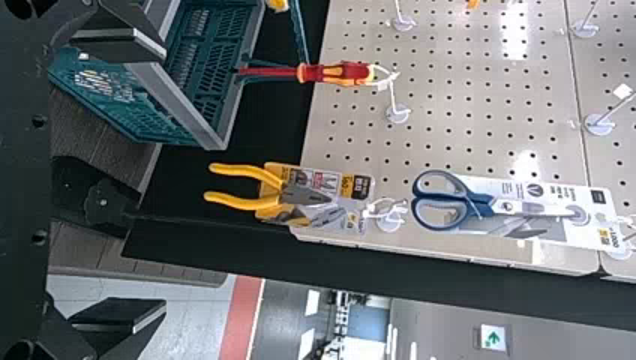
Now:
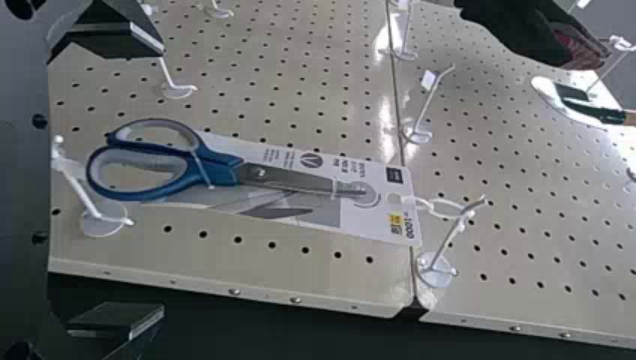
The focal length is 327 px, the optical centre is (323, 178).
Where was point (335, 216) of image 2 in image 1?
[562, 234]
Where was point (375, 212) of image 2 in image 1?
[588, 228]
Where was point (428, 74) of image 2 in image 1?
[623, 87]
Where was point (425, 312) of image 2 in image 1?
[607, 275]
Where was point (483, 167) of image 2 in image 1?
out of view
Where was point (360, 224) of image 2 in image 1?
[579, 238]
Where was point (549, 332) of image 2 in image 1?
out of view
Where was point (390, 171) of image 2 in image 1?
[594, 193]
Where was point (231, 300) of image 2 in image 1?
[464, 263]
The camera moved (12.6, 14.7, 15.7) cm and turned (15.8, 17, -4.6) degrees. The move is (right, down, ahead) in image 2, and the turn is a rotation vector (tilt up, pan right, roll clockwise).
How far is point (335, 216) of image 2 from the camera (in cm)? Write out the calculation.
Same point in image 1: (562, 234)
Lens distortion: small
With the camera's turn undone = (562, 234) rotated by (-15.8, -17, 4.6) degrees = (442, 332)
Parallax in y = 332 - 216 = 116 px
Pixels from centre = 332 - 178 = 154 px
Depth = (focal length × move down - pixels from centre × move ahead) / parallax = (327 × 14.7 - 154 × 15.7) / 116 = (4806.9 - 2417.8) / 116 = 2389.1 / 116 = 20.6 cm
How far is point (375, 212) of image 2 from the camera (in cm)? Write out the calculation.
Same point in image 1: (588, 228)
Lens distortion: small
With the camera's turn undone = (588, 228) rotated by (-15.8, -17, 4.6) degrees = (462, 326)
Parallax in y = 326 - 212 = 114 px
Pixels from centre = 326 - 178 = 148 px
Depth = (focal length × move down - pixels from centre × move ahead) / parallax = (327 × 14.7 - 148 × 15.7) / 114 = (4806.9 - 2323.6) / 114 = 2483.3 / 114 = 21.8 cm
